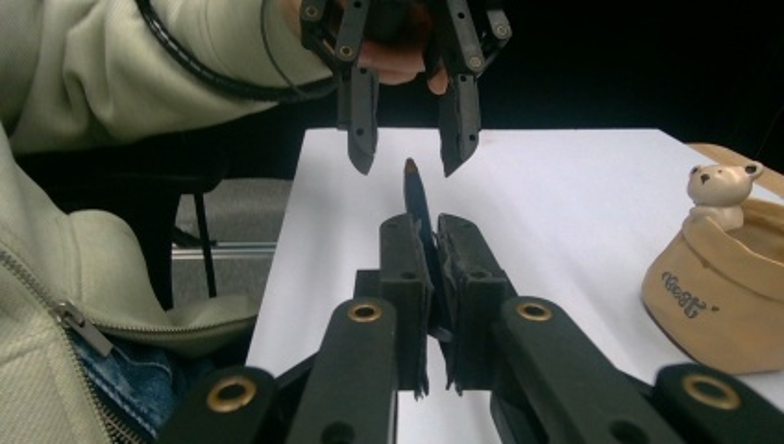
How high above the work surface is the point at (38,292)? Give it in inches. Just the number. 2.6
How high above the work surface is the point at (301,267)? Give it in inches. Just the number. 0.0
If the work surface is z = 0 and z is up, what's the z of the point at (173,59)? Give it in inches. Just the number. 4.6
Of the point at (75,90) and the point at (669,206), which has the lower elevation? point at (669,206)
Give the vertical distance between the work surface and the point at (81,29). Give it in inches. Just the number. 5.2
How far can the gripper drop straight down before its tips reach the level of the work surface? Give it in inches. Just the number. 4.9
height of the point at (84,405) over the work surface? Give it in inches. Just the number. 1.2
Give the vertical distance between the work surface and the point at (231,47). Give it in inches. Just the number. 5.1
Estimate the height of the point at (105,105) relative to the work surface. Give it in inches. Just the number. 2.9
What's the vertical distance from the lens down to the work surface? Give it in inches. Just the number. 7.6
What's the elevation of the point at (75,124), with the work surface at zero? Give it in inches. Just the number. 2.1
